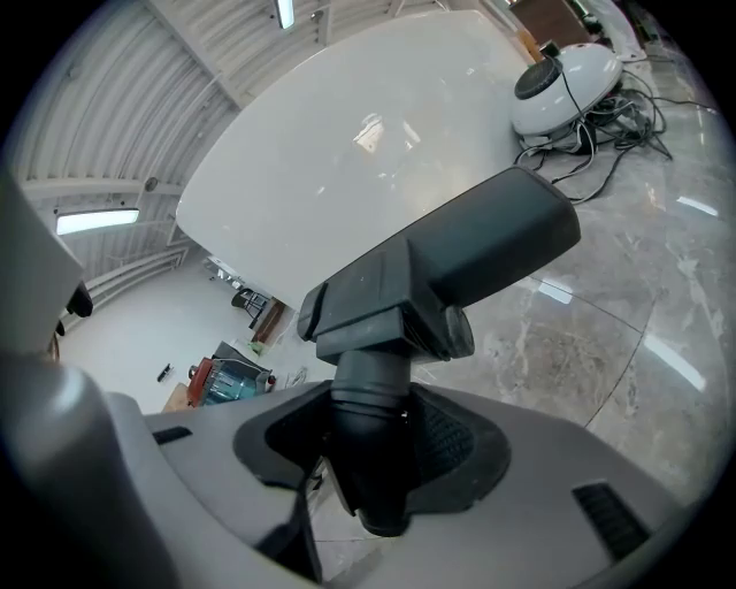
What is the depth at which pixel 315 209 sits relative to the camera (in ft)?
1.009

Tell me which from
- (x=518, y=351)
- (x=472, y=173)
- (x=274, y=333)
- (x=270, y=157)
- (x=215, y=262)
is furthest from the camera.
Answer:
(x=215, y=262)

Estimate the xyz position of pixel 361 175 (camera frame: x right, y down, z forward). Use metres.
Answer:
(-0.019, -0.244, 0.303)

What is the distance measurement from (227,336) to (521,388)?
12.296 ft

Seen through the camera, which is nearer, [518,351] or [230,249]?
[518,351]

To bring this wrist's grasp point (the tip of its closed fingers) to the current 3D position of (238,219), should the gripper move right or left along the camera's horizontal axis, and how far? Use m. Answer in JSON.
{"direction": "left", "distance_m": 0.251}

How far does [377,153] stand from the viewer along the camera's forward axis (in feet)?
0.958

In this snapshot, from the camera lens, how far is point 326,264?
1.157 ft

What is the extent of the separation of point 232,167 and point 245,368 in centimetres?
103.0

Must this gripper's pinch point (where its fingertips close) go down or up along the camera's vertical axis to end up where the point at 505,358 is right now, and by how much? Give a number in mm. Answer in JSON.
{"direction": "down", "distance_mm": 28}

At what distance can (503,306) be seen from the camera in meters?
0.235

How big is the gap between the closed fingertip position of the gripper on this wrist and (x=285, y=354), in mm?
1135

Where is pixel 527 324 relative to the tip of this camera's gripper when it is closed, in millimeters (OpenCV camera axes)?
(223, -16, 86)

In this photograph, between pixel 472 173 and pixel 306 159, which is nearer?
pixel 306 159

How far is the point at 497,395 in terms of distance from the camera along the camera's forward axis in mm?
176

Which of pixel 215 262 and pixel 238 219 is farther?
pixel 215 262

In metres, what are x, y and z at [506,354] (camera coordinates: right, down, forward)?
(0.183, 0.077, 0.195)

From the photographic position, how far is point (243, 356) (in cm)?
92.5

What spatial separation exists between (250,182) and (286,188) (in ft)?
0.244

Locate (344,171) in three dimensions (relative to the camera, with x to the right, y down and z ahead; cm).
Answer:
(-5.2, -24.5, 29.2)

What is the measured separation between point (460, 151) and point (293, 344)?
118.1 cm

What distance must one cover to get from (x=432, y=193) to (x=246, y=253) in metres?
0.422

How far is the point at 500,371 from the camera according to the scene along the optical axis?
0.190 metres

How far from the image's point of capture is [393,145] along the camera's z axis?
0.292 metres

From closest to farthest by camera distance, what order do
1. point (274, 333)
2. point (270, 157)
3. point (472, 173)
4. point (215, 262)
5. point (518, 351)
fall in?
point (518, 351), point (270, 157), point (472, 173), point (274, 333), point (215, 262)

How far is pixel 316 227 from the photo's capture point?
0.321m

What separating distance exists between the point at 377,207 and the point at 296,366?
2.535 feet
